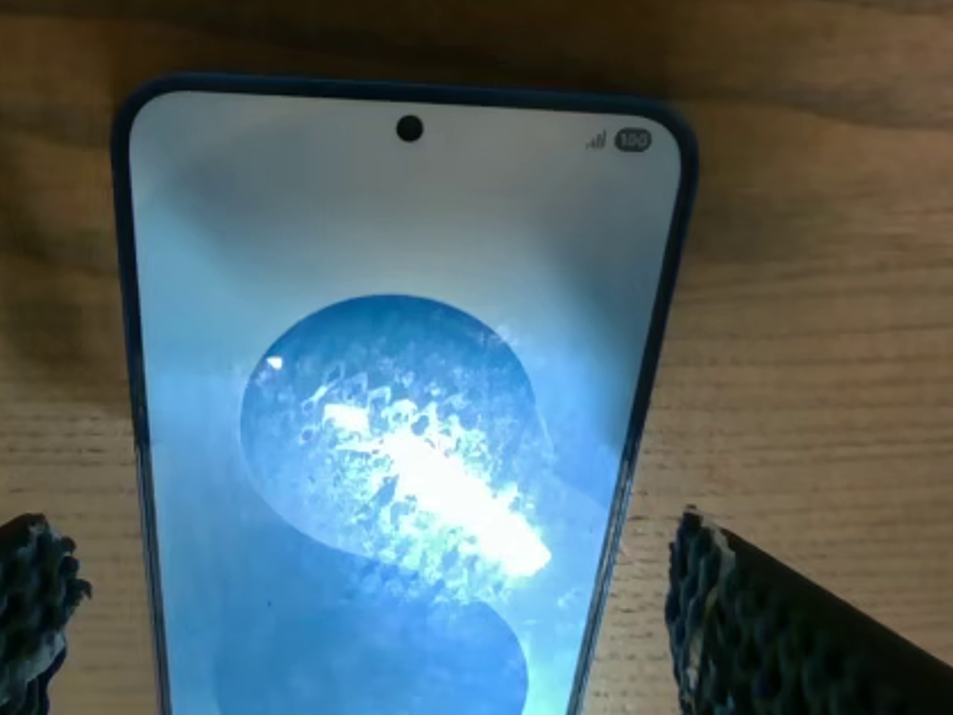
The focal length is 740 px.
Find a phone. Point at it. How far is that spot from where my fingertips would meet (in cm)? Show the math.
Where the fingertips would meet: pixel (370, 568), depth ≈ 9.5 cm
Phone: pixel (400, 241), depth ≈ 10.0 cm
Forward = object depth - fingertip depth = 10.0 - 9.5 = 0.5 cm
Right of the fingertips ≈ 0.4 cm
Down from the fingertips ≈ -4.3 cm
Straight-line distance = sqrt(forward^2 + right^2 + down^2) = sqrt(0.5^2 + 0.4^2 + (-4.3)^2) = 4.3 cm
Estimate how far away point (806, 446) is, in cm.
12.2
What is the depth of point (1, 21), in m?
0.094
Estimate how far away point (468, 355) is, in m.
0.106
